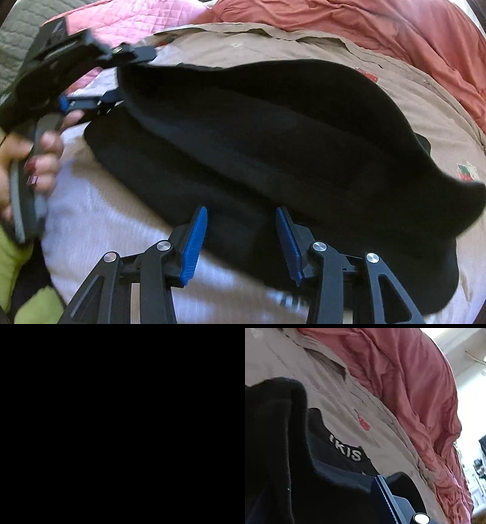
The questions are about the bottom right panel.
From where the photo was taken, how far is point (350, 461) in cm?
30.6

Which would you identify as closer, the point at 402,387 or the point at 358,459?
the point at 358,459

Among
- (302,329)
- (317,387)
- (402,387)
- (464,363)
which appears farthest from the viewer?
(464,363)

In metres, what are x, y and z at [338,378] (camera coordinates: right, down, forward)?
(-0.070, -0.128, 0.519)

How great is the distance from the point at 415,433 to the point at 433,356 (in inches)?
12.43

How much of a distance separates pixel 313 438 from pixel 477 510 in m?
2.071

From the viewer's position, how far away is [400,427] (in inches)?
27.69

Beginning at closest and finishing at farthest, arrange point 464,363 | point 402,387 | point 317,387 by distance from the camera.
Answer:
point 317,387
point 402,387
point 464,363

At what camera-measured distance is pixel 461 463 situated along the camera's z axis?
88.87 inches

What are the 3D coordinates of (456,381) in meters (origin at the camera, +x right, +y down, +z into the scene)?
(1.651, -0.781, 3.207)

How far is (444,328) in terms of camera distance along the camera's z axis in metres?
3.007

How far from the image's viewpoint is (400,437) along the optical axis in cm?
71.0

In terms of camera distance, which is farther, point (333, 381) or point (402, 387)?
point (402, 387)

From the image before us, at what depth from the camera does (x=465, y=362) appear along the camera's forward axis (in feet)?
10.454

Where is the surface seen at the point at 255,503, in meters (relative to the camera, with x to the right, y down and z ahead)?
(-0.049, 0.036, 0.076)

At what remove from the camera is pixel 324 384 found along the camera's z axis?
42.4cm

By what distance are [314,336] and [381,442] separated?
1.098 feet

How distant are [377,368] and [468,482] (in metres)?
1.876

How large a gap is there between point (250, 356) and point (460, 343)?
3.474m

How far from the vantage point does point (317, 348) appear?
46.8cm

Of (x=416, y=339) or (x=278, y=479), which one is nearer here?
(x=278, y=479)

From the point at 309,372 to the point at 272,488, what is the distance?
341mm

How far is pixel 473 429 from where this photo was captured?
2.527 m
